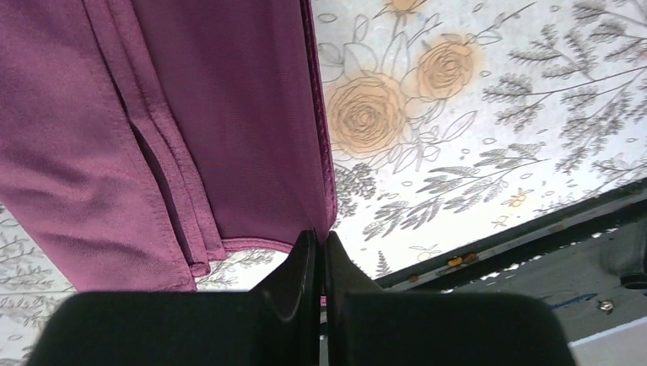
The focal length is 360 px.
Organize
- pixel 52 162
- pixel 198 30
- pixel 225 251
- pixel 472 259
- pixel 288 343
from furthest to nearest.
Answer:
1. pixel 472 259
2. pixel 225 251
3. pixel 52 162
4. pixel 198 30
5. pixel 288 343

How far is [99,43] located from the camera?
13.5cm

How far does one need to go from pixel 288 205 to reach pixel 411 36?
9.3cm

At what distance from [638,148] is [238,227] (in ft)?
0.754

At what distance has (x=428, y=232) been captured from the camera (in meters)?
0.217

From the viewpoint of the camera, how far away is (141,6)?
0.131 metres

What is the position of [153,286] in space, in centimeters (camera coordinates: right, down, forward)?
(-9.3, 5.7, 19.7)

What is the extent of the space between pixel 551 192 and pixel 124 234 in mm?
238

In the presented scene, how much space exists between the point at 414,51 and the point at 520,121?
0.233 ft

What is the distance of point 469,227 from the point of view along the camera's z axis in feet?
0.719

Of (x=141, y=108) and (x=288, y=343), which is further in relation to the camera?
(x=141, y=108)

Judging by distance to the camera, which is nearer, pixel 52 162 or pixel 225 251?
pixel 52 162

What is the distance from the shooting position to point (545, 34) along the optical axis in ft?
0.535

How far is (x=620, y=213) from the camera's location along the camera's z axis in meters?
0.233

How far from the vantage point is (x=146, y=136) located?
0.155 meters

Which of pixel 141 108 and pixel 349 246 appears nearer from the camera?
pixel 141 108

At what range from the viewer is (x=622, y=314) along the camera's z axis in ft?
0.937

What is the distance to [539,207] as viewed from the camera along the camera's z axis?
0.218 metres

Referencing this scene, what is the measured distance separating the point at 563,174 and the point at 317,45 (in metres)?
0.160

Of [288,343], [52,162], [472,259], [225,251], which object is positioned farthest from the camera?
[472,259]

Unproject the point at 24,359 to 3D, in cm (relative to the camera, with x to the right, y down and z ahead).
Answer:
(-19.1, 11.3, 22.9)

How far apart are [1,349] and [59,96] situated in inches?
7.22

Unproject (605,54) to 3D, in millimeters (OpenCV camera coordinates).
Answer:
(135, -62, 172)
